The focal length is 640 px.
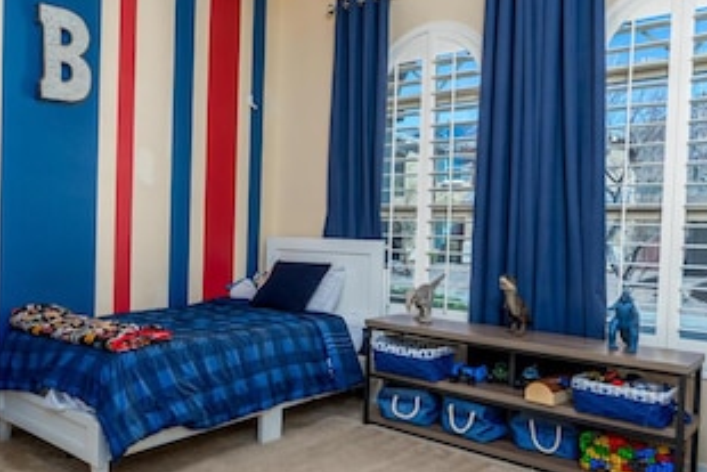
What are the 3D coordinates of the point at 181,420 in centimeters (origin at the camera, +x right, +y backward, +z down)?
(-78, -275, 82)

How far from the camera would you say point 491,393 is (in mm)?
3333

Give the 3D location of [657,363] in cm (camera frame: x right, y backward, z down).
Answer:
(126, -290, 54)

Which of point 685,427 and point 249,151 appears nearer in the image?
point 685,427

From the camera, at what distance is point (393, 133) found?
4347 millimetres

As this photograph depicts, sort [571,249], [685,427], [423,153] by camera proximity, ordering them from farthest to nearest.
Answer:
[423,153] → [571,249] → [685,427]

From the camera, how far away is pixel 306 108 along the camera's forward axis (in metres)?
4.82

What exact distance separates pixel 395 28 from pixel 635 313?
235 centimetres

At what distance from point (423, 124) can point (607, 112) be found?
1115 millimetres

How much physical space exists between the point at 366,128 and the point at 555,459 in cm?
231

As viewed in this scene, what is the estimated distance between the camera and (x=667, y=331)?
3.37m

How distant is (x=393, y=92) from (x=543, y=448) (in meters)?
2.38

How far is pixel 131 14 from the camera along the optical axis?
12.6ft

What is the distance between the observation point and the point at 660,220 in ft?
11.1

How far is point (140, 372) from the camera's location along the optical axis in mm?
2635

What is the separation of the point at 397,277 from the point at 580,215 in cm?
126

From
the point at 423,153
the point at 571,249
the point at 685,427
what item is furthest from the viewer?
the point at 423,153

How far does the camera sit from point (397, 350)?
11.9ft

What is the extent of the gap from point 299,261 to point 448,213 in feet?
3.58

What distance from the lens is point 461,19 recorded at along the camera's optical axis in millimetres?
4066

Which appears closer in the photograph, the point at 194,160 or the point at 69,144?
the point at 69,144

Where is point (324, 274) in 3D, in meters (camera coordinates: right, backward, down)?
(-0.21, -4.13, 0.25)

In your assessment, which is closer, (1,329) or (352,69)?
(1,329)
